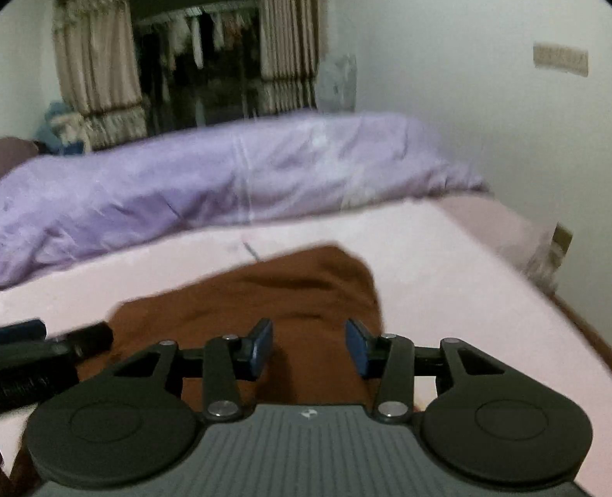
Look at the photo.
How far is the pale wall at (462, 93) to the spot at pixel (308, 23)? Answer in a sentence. From the pale wall at (462, 93) to the spot at pixel (308, 23) it is 163.4 centimeters.
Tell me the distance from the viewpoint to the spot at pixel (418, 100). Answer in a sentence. The picture puts the spot at pixel (418, 100) at a depth of 135.5 centimeters.
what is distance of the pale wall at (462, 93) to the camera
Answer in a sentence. The z-distance from the camera to the pale wall at (462, 93) is 103.4 centimeters.
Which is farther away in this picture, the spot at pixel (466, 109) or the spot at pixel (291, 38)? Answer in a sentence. Between the spot at pixel (466, 109) and the spot at pixel (291, 38), the more distant from the lens is the spot at pixel (291, 38).
